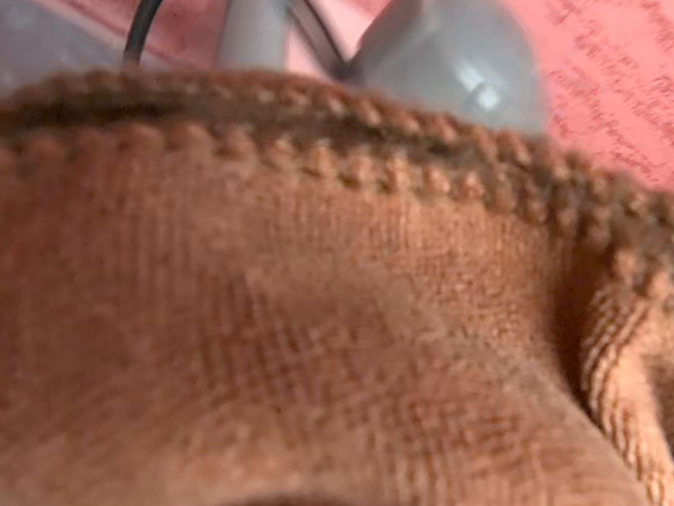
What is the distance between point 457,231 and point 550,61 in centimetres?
57.0

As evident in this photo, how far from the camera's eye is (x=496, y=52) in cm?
20.4

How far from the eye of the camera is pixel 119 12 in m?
0.600

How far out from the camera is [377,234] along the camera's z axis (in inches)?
2.62

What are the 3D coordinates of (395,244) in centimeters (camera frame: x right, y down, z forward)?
(0.7, -0.1, 6.6)

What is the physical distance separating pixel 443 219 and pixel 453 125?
1.1 cm

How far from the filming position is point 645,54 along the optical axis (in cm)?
54.9

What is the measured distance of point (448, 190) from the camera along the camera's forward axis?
66mm

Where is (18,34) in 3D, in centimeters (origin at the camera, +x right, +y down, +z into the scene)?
(-23.9, -15.4, 52.8)

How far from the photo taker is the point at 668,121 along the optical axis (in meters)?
0.600

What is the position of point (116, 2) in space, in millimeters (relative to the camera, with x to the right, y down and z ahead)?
(-188, -206, 593)

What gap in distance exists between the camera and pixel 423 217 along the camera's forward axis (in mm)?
66

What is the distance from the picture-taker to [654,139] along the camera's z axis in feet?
2.032

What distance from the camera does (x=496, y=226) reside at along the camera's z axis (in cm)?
6.6
